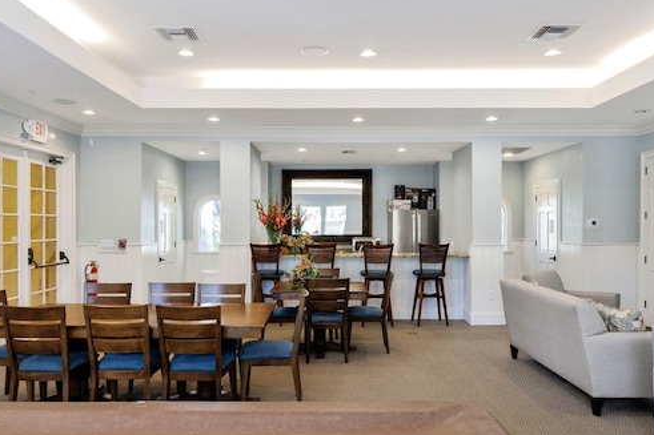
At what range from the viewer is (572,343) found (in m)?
3.67

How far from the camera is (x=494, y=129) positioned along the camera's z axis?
6.56m

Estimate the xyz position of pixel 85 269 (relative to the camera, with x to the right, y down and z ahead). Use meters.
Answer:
(-3.07, 0.66, 6.45)

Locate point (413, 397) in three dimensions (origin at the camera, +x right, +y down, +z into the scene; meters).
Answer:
(0.67, 1.39, 3.94)

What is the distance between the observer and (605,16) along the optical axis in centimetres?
390

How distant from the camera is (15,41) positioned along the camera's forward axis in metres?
3.45

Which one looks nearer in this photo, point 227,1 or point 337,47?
point 227,1

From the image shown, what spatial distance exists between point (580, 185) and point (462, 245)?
1.73 metres

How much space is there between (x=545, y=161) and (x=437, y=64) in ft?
13.1

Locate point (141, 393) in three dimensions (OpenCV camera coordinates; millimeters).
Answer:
(-1438, 1364, 3944)

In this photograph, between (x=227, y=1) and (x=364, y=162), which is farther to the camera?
(x=364, y=162)

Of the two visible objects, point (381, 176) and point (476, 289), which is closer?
point (476, 289)

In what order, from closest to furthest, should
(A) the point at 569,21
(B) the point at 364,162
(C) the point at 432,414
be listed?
(C) the point at 432,414 < (A) the point at 569,21 < (B) the point at 364,162

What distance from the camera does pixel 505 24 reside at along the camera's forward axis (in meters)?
4.02

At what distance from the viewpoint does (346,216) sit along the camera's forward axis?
947 cm

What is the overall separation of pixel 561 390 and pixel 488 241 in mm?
2844

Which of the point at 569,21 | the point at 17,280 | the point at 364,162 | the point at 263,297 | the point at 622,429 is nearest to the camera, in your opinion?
the point at 622,429

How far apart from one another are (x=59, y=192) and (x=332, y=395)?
4397mm

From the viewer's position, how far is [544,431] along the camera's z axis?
3300 millimetres

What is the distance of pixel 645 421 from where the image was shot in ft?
11.3

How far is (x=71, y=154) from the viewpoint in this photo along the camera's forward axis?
20.7 ft

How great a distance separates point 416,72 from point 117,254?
4330 mm

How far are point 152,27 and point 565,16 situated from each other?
3240 mm
